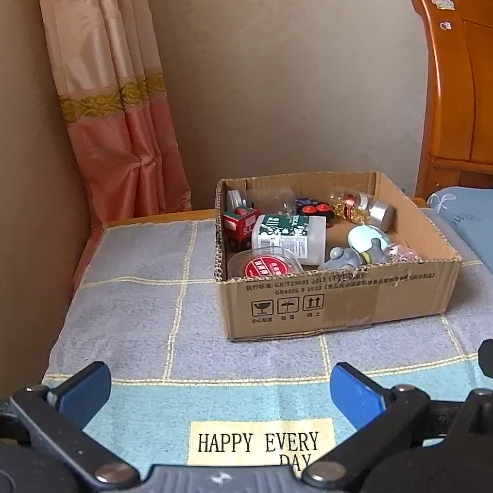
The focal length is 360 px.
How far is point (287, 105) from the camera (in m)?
0.940
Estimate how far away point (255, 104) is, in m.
0.946
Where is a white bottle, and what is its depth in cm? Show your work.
Pixel: (296, 233)
Edges: (251, 237), (325, 241)
Size in pixels = √((325 − 251)² + (241 − 237)²) = 74 px
Real size ≈ 8.2 cm
Distance = focal length × real size ÷ size in pixels = 360 × 8.2 ÷ 74 = 39.9 cm
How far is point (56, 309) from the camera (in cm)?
73.5
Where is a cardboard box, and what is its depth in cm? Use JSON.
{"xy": [315, 301], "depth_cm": 33.3}
